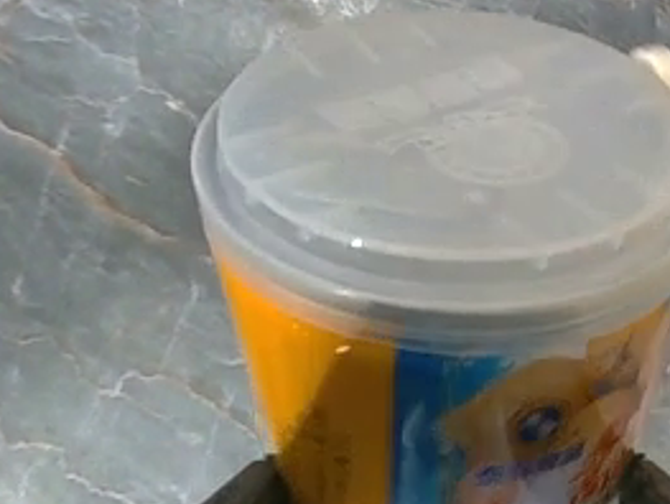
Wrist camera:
Are the camera and the spot at 85,352 separated by more than 57 centimetres? (Y/N)
Answer: N.
What's the distance from my viewpoint to the spot at 363,77 (centimetres)? Leave out the unit.
Answer: 13.0
Camera distance of the spot at 561,143 (centimetres)? Leave out the unit.
Answer: 11.9
